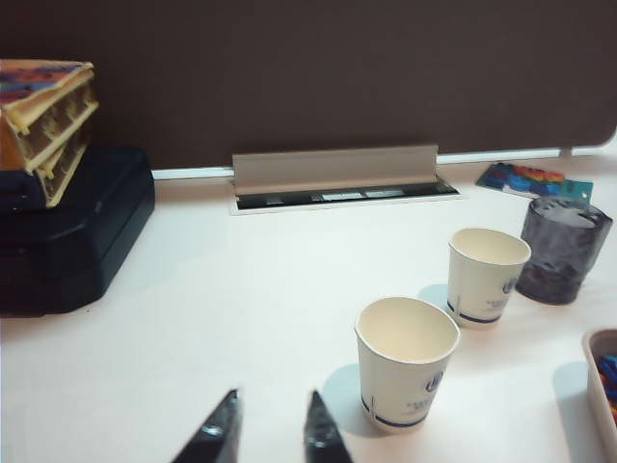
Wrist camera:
In the real world, the longest dimension of the paper cup at pixel (x=408, y=340) is about 10.0 cm.
The span of the paper cup at pixel (x=408, y=340) from edge to edge is 6.2 cm.
